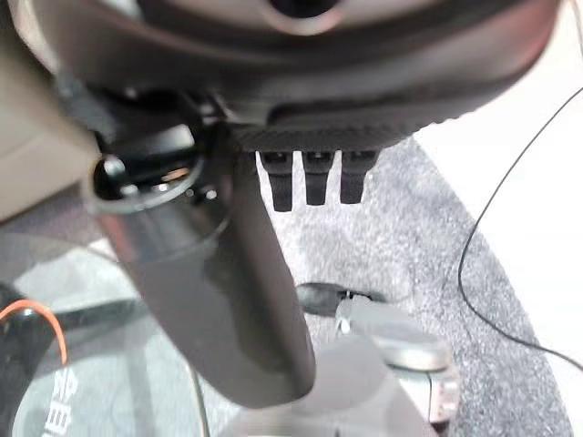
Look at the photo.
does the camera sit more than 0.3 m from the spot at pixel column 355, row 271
Yes.
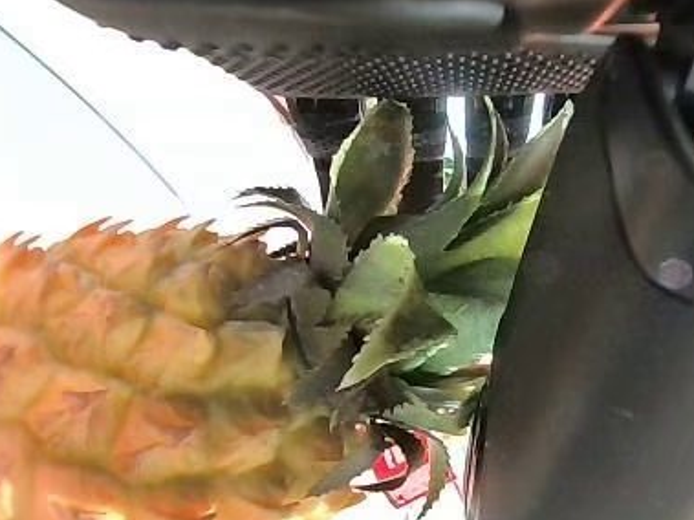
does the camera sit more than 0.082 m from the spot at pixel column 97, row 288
Yes.
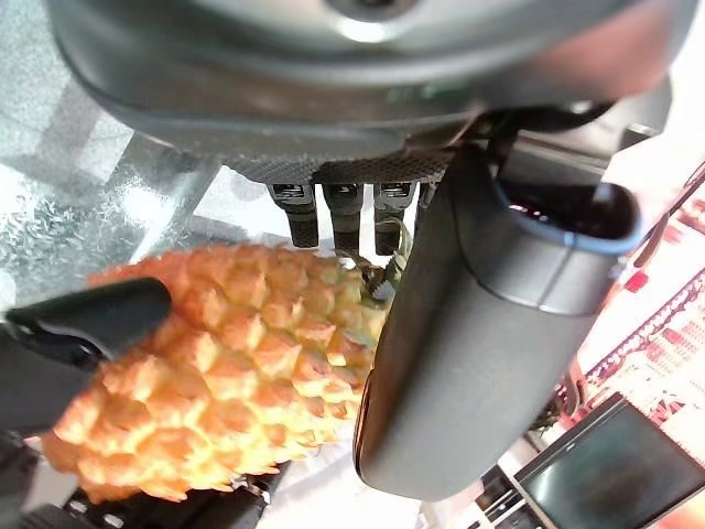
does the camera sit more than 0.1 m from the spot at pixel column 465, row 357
No.
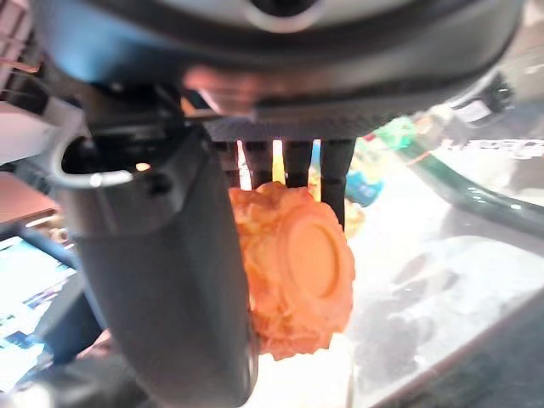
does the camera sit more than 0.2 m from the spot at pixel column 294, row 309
No.
